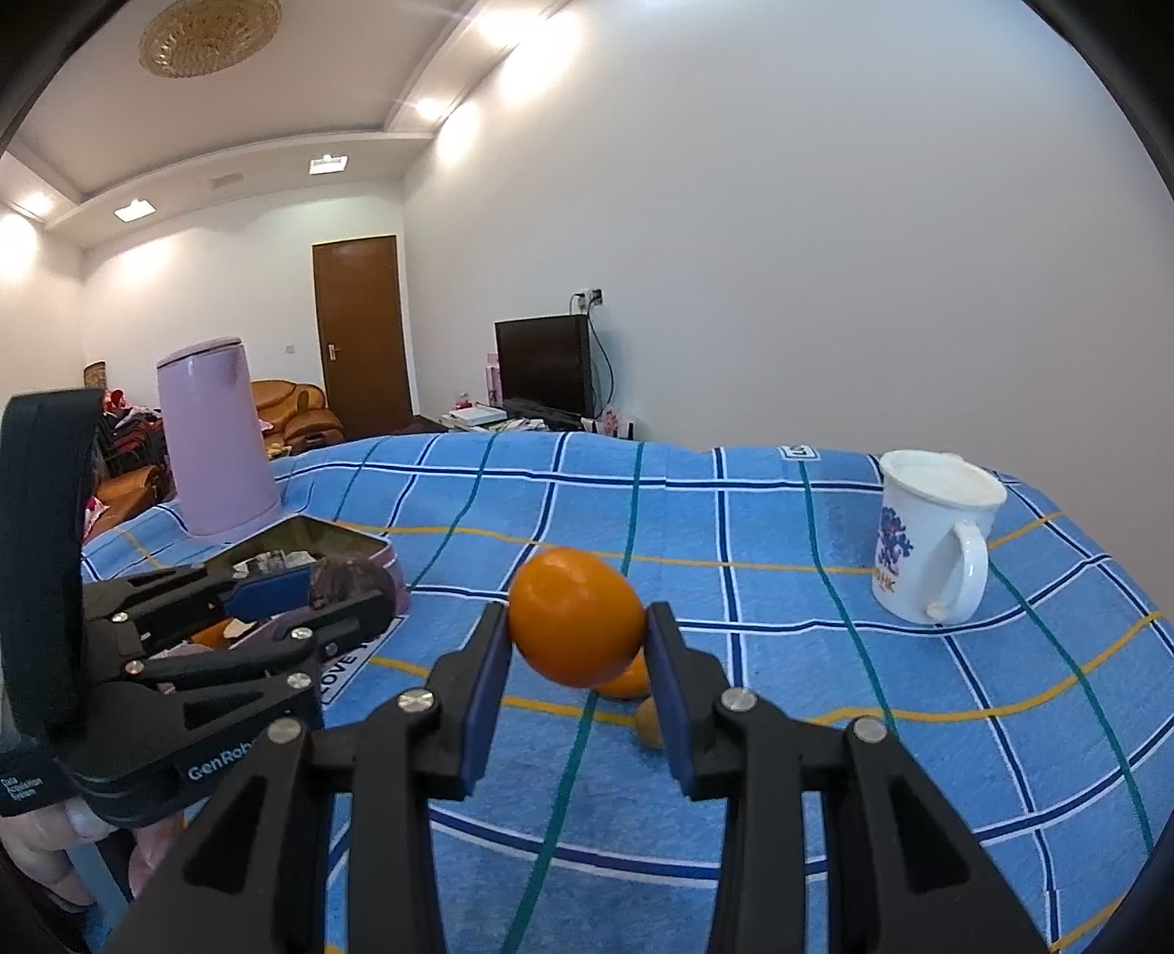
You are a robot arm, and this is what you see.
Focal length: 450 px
Query: Set the gripper width for the smooth round orange @ (x=577, y=617): how wide is it? Use a full sentence.
Result: The smooth round orange @ (x=577, y=617) has a width of 3.6 cm.
Query: what is distance of the smooth round orange @ (x=577, y=617) to the camera
Use a full sentence.
Result: Seen from the camera, the smooth round orange @ (x=577, y=617) lies at a depth of 10.4 cm.
Query: The mug @ (x=939, y=505) — depth? Use a full sentence.
Result: The camera sees the mug @ (x=939, y=505) at a depth of 19.8 cm.
